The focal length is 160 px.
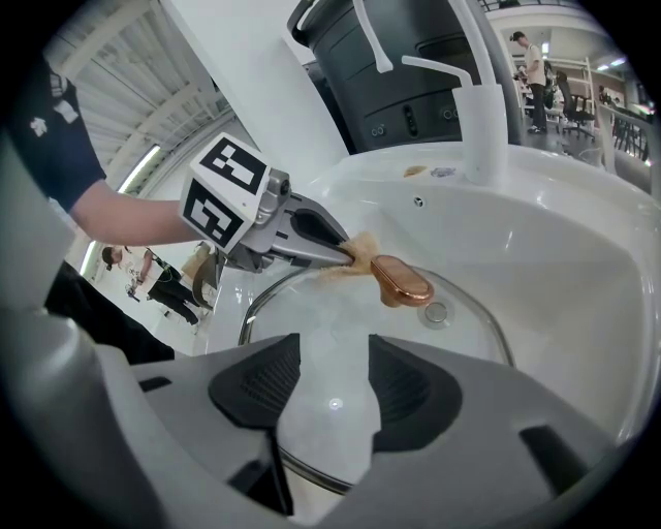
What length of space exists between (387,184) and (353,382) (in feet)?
1.158

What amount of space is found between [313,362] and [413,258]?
276mm

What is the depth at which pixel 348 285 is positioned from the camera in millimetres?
318

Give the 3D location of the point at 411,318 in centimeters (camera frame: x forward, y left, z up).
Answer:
(24.4, -13.2, -10.3)

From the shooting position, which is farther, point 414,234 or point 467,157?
point 414,234

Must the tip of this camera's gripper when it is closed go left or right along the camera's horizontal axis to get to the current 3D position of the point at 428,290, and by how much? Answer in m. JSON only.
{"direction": "right", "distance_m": 0.081}

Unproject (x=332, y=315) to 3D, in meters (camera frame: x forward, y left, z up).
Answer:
(0.296, 0.006, -0.111)

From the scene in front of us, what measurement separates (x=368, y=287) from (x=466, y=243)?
188mm

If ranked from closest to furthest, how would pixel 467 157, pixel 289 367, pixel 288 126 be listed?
1. pixel 289 367
2. pixel 467 157
3. pixel 288 126

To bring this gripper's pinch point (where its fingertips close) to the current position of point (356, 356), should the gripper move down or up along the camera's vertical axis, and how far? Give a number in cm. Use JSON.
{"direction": "down", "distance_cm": 11.1}

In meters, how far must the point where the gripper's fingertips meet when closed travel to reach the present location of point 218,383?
0.077

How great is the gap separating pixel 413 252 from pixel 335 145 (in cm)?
46.3

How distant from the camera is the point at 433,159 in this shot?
23.0 centimetres

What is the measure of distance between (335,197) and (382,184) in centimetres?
18.9

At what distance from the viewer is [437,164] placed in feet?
0.712

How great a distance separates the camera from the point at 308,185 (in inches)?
18.92

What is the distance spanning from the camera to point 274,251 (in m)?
0.158

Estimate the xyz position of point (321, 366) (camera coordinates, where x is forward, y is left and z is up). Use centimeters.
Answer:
(24.3, 2.4, -18.9)

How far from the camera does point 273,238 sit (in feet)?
0.479

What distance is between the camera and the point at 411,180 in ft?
0.754

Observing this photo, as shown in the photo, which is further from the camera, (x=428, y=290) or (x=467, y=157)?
(x=467, y=157)

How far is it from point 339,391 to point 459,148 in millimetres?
443

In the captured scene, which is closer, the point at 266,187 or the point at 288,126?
the point at 266,187

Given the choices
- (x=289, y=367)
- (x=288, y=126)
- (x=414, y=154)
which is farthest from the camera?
(x=288, y=126)

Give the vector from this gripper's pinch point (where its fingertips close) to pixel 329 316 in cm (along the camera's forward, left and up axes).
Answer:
(19.0, 0.3, -6.1)

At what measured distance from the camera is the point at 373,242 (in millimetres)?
188

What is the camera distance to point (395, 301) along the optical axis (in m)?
0.136
